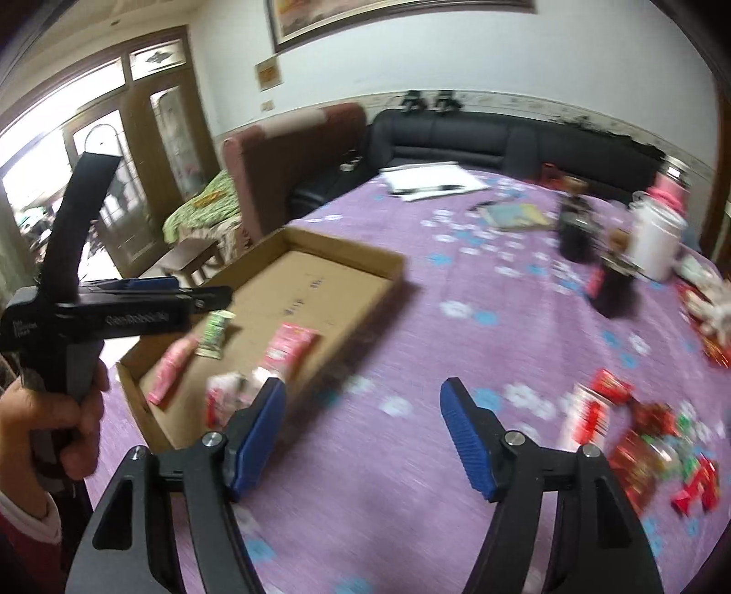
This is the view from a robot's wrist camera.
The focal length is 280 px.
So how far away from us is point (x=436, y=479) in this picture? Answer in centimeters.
about 16.3 cm
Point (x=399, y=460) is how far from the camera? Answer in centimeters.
about 17.8 cm
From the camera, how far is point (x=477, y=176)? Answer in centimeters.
about 55.6 cm
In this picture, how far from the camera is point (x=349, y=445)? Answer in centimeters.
about 19.2 cm
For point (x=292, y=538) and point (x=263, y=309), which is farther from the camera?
point (x=263, y=309)
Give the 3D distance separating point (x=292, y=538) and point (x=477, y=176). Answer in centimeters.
about 69.1 cm
